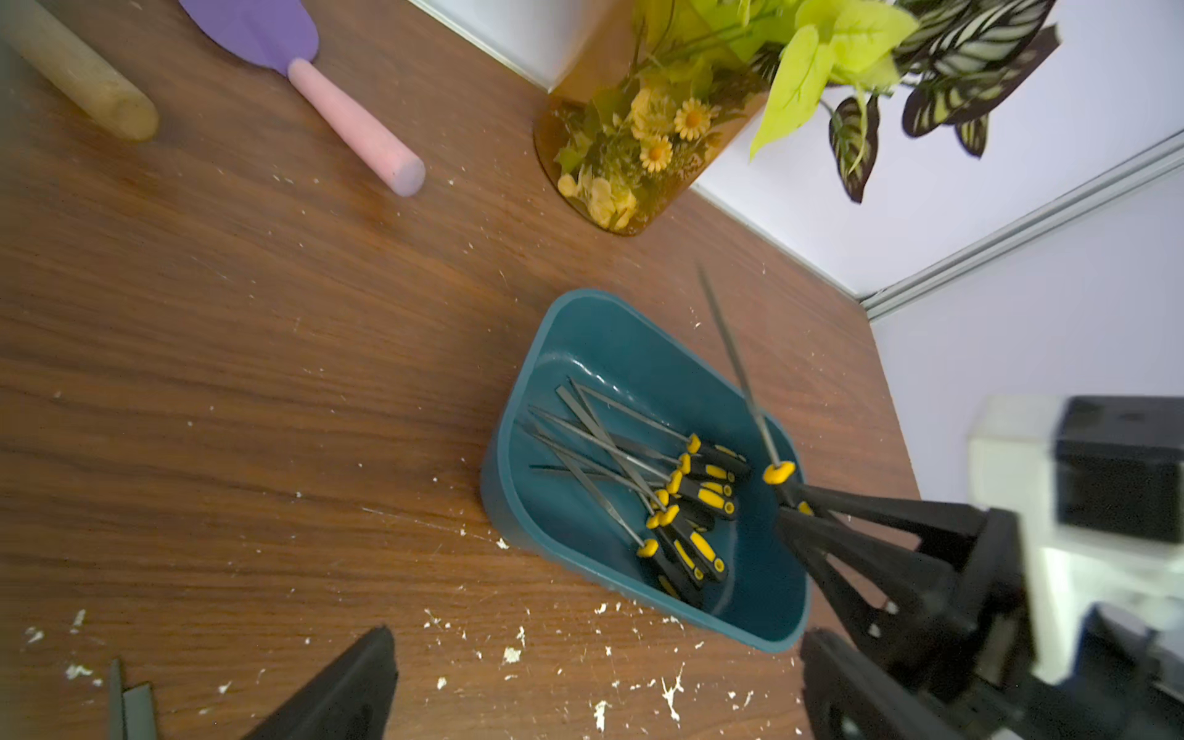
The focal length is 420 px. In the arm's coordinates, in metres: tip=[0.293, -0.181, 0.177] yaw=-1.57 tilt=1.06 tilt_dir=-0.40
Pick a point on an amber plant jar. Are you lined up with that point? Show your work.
Amber plant jar: pixel (660, 94)
Spot straight below the gripper: (416, 631)
Gap right in the picture: about 0.081 m
Gap up in the picture: about 0.326 m
Picture right, in the arm's axes = (cos(yaw), sin(yaw)) = (cos(-1.57), sin(-1.57)) = (0.001, -1.000)
Picture up, in the arm's axes = (-sin(yaw), cos(yaw)) = (1.000, 0.001)
Move = gap right * picture right + gap up * picture up = 0.081 * (0.001, -1.000) + 0.326 * (1.000, 0.001) = (0.326, -0.081) m
New position = tip + move = (0.293, -0.181) + (0.326, -0.081) = (0.619, -0.262) m
Distance to move = sqrt(0.326^2 + (-0.081)^2) = 0.336 m
Lined up (within 0.02 m)? 0.336 >= 0.02, so no
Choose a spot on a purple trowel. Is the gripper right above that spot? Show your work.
Purple trowel: pixel (265, 32)
Spot straight below the gripper: (416, 631)
Gap right in the picture: about -0.154 m
Gap up in the picture: about 0.324 m
Picture right, in the arm's axes = (cos(yaw), sin(yaw)) = (cos(-1.57), sin(-1.57)) = (0.001, -1.000)
Picture up, in the arm's axes = (-sin(yaw), cos(yaw)) = (1.000, 0.001)
Move = gap right * picture right + gap up * picture up = -0.154 * (0.001, -1.000) + 0.324 * (1.000, 0.001) = (0.324, 0.154) m
New position = tip + move = (0.293, -0.181) + (0.324, 0.154) = (0.617, -0.027) m
Distance to move = sqrt(0.324^2 + 0.154^2) = 0.359 m
Lined up (within 0.02 m)? 0.359 >= 0.02, so no
